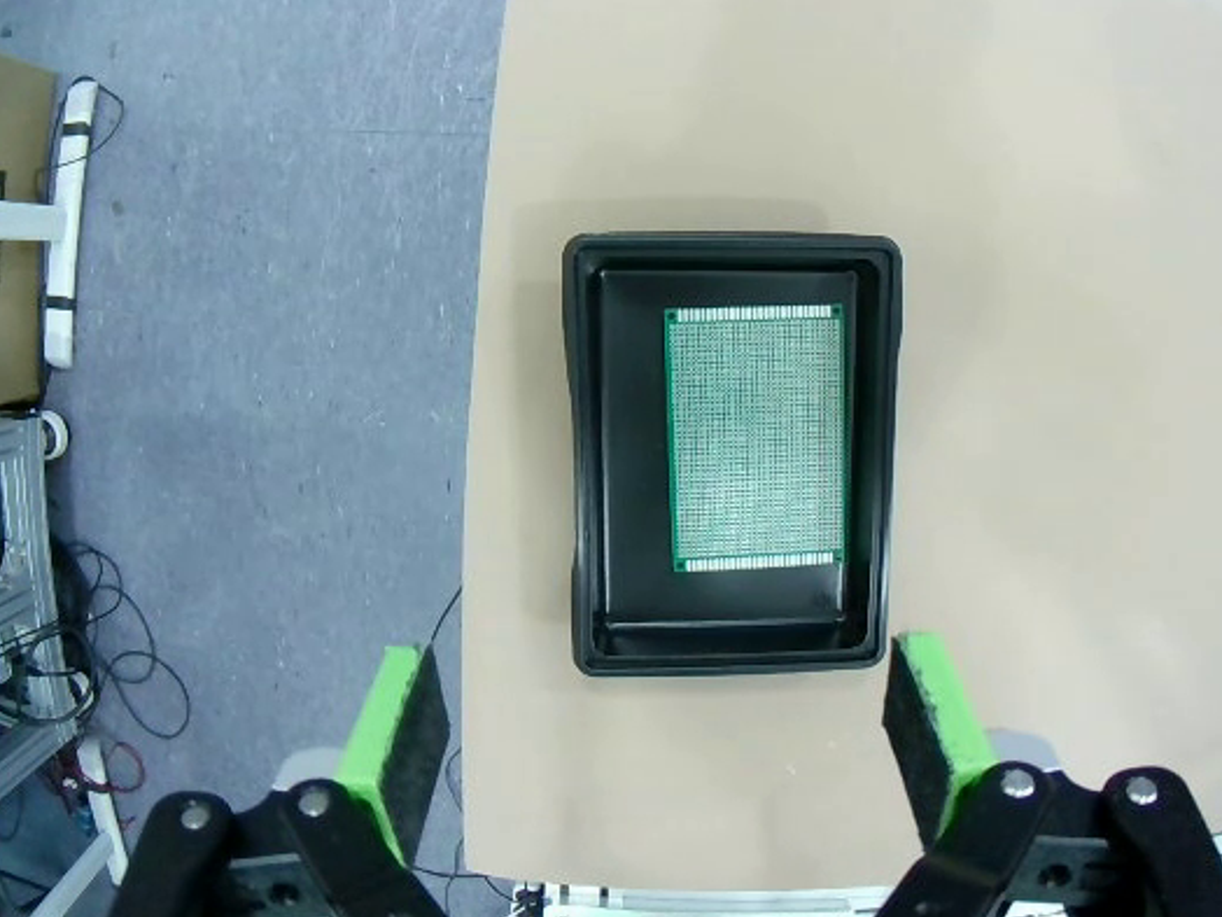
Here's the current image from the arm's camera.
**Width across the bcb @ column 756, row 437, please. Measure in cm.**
Best guess: 8 cm.

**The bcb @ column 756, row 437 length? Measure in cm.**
Maybe 12 cm.

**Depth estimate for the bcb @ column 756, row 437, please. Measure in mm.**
371 mm, roughly.

